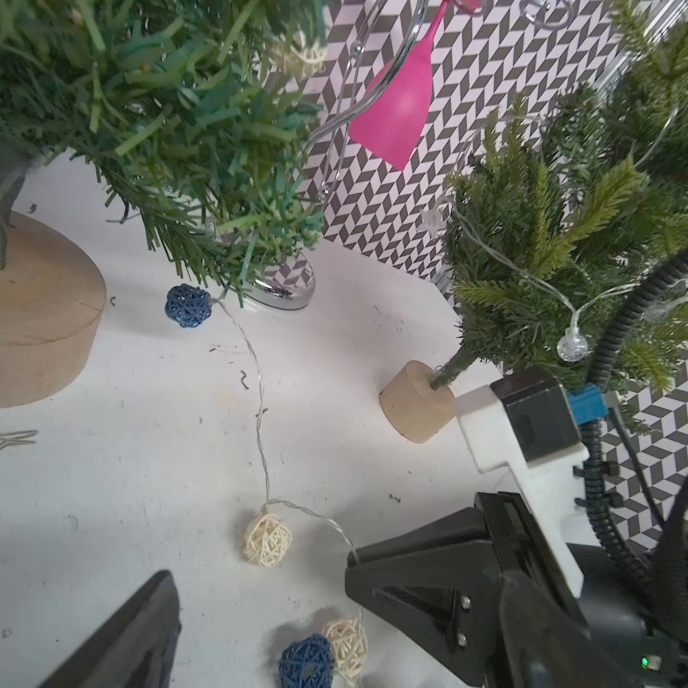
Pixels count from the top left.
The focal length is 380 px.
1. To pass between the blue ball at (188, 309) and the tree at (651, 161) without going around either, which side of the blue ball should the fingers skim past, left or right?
Right
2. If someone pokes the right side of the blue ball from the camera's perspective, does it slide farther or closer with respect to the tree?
Farther
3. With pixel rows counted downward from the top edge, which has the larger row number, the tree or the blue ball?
The blue ball
